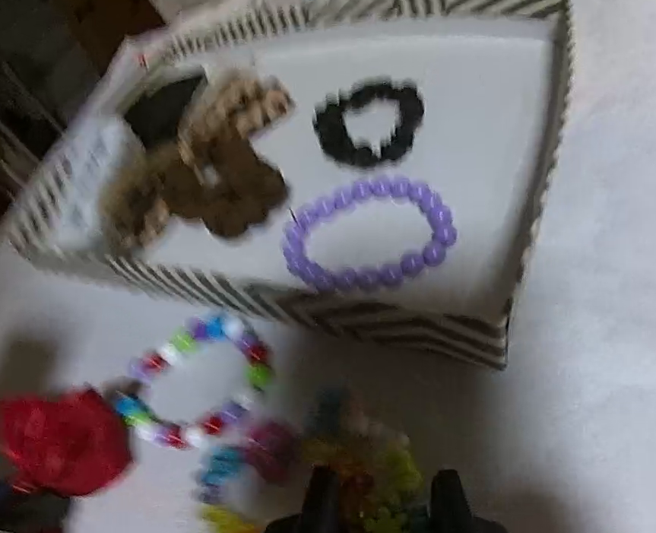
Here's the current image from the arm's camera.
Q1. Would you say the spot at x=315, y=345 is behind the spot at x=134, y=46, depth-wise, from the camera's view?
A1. no

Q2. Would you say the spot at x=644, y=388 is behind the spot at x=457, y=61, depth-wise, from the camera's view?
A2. no

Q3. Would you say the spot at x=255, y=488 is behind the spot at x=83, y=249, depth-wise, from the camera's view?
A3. no

